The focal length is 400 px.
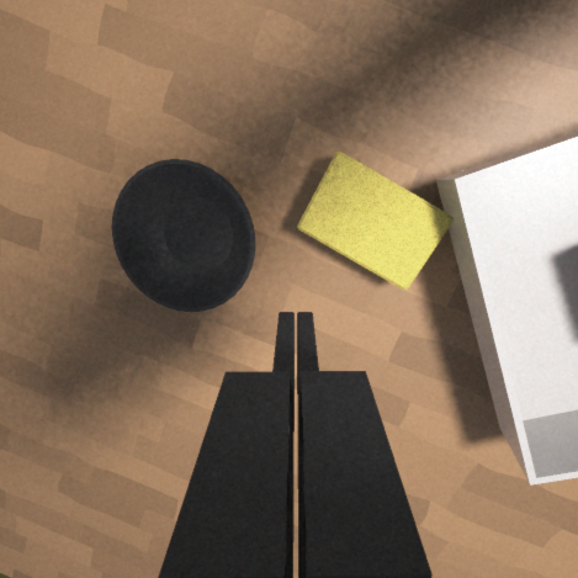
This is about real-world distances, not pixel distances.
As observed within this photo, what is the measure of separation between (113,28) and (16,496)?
474 millimetres

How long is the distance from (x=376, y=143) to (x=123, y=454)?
0.370 meters

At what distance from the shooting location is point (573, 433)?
0.283 meters

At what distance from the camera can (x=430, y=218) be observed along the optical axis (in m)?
0.259

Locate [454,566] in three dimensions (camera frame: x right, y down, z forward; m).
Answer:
(0.157, 0.263, 0.365)

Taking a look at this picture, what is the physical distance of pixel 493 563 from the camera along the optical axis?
0.357m

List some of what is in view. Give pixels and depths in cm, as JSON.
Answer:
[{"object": "bin", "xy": [553, 296], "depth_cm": 28.8}, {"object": "bowl", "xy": [184, 236], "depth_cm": 33.0}, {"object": "sponge", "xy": [374, 221], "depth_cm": 26.6}]

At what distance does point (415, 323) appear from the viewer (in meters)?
0.316

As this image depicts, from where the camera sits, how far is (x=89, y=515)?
436 mm

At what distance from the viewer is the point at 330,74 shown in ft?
0.935

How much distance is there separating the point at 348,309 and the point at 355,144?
0.405ft

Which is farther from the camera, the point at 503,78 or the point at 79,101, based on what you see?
the point at 79,101

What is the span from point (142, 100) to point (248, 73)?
0.084m

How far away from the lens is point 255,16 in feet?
0.937

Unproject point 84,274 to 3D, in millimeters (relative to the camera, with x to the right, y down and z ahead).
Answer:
(-178, -12, 361)

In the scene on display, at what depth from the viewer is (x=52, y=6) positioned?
0.310 metres

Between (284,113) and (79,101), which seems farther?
(79,101)
